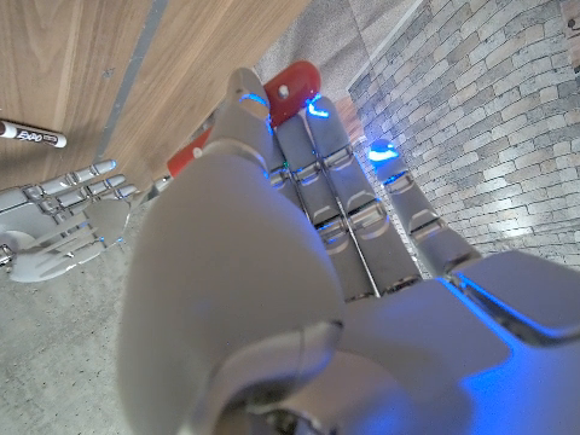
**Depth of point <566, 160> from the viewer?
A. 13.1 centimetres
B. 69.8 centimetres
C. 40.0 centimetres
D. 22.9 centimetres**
C

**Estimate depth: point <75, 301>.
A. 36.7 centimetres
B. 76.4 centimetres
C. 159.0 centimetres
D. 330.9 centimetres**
B

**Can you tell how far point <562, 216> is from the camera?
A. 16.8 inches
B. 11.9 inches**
A

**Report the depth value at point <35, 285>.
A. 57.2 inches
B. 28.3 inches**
B

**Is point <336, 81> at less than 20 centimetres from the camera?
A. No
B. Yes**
A

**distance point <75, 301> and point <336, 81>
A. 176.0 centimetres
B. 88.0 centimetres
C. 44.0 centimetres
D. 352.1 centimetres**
B

